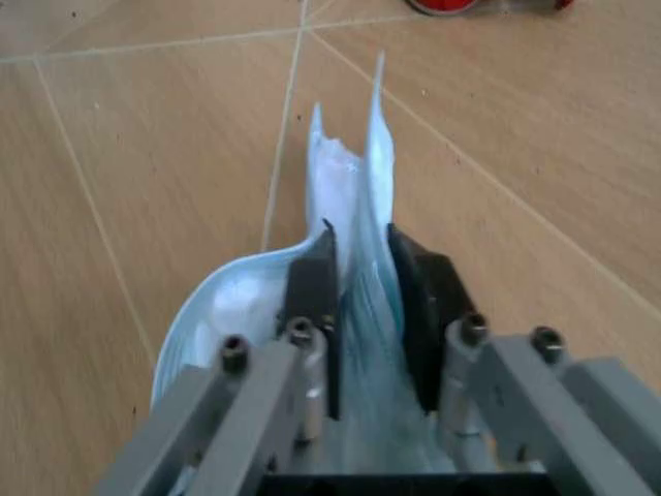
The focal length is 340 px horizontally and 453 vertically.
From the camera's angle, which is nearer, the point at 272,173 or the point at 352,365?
the point at 352,365

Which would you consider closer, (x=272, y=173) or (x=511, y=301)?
(x=511, y=301)

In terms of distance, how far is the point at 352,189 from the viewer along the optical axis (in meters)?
0.146

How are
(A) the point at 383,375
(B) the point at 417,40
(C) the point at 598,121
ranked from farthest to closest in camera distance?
(B) the point at 417,40, (C) the point at 598,121, (A) the point at 383,375

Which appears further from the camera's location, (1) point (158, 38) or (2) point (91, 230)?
(1) point (158, 38)

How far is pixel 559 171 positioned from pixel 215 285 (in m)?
0.156

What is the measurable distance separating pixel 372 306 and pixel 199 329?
6.8 centimetres

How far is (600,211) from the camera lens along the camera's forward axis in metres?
0.139

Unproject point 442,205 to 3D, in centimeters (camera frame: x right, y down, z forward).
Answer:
(5.2, -1.6, 15.1)

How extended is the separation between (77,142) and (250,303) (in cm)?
16.0

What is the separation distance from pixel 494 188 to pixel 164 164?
0.172 meters

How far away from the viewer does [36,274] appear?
0.556 feet

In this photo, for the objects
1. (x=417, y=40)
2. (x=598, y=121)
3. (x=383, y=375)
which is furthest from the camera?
(x=417, y=40)

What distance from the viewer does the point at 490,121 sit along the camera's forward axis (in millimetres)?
166

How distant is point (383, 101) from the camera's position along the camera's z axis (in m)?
0.182

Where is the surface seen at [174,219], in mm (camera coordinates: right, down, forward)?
(-79, -12, 170)

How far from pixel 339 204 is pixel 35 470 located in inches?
5.74

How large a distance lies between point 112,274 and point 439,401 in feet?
0.511

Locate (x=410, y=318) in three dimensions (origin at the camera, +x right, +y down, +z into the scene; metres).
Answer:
(0.027, 0.016, 0.108)

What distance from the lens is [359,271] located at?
0.423 ft

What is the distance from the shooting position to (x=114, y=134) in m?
0.204

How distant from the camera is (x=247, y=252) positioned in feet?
0.511

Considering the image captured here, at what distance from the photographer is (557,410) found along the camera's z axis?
0.062 meters
